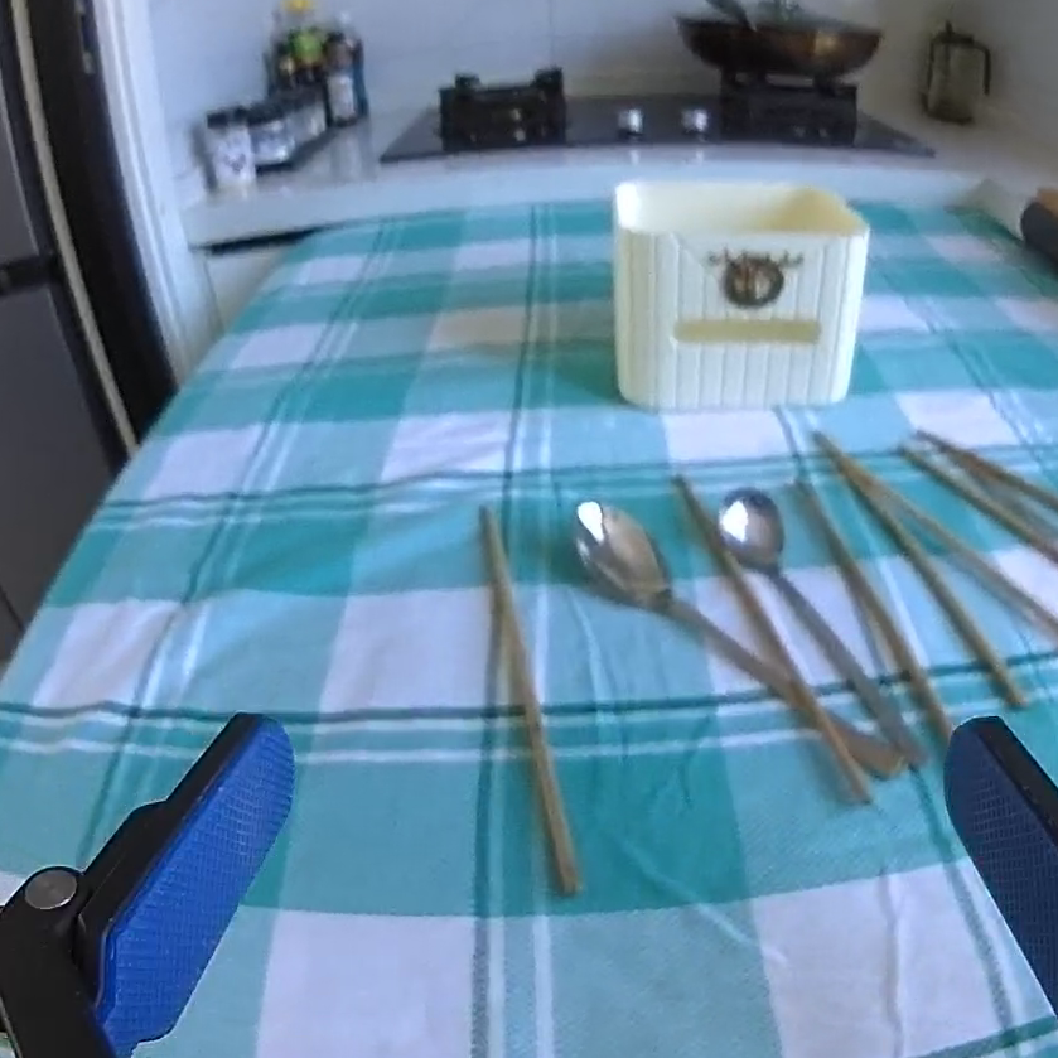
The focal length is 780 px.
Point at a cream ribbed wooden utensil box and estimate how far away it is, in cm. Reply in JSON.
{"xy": [735, 283], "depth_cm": 46.3}
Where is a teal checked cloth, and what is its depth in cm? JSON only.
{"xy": [784, 1029], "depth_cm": 21.1}
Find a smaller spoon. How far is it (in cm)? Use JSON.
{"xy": [749, 522], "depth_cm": 40.1}
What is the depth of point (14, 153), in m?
0.684
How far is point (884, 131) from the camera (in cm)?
103.8
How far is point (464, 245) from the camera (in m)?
0.802
